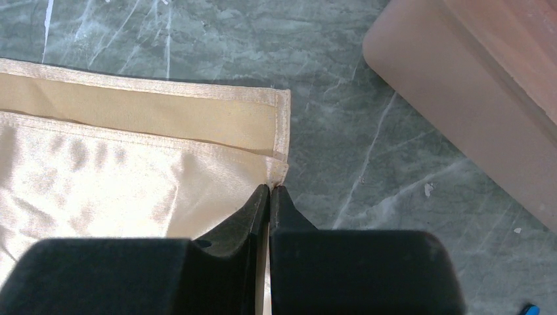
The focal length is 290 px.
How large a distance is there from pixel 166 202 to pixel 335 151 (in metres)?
0.114

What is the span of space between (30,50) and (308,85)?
169 mm

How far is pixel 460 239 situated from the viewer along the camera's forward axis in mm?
201

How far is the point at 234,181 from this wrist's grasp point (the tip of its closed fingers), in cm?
3.8

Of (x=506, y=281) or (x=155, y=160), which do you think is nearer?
(x=155, y=160)

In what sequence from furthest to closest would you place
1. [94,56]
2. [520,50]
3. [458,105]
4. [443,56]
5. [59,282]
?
[94,56] → [458,105] → [443,56] → [520,50] → [59,282]

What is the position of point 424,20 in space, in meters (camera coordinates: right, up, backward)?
(0.054, 0.052, -0.108)

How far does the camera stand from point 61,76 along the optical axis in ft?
0.559

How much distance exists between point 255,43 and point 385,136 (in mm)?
105

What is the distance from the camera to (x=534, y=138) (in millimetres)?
113

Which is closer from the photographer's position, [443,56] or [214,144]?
[443,56]

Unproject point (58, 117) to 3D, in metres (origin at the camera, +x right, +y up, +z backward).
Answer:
(-0.138, 0.024, -0.173)

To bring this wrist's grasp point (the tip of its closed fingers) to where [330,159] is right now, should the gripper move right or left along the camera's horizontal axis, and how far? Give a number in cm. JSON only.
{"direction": "right", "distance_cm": 3.7}

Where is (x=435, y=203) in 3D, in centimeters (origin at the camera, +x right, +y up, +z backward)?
(10.6, -3.3, -19.8)

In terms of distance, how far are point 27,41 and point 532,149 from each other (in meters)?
0.272

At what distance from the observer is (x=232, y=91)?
179 mm

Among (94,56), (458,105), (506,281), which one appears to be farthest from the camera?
(506,281)

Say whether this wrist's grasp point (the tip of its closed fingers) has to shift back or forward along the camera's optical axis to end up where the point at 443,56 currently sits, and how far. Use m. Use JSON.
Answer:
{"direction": "back", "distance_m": 0.034}

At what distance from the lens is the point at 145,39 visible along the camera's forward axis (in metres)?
0.175

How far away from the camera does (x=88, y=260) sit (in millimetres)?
32

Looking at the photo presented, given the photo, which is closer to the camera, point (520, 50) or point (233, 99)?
point (520, 50)

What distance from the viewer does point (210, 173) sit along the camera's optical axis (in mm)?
178

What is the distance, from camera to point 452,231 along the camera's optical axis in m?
0.201

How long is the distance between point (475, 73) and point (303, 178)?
0.111m

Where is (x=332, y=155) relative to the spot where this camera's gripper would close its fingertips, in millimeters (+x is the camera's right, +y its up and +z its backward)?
(38, 19, -40)

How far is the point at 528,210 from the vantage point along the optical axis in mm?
192

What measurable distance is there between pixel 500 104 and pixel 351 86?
91 mm
